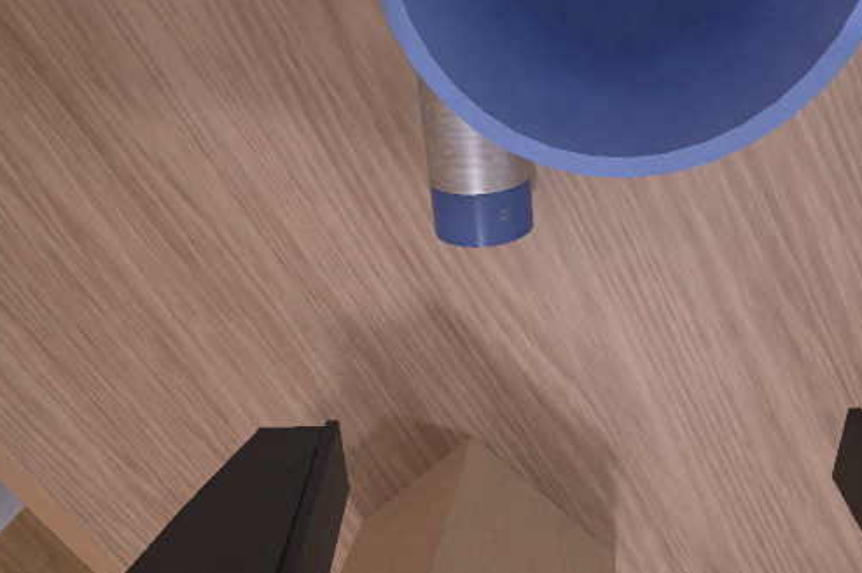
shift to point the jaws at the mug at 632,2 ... right 0.021 meters, up 0.033 meters
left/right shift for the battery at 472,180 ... left 0.017 meters
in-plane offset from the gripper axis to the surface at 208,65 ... left 0.088 meters, up 0.015 meters
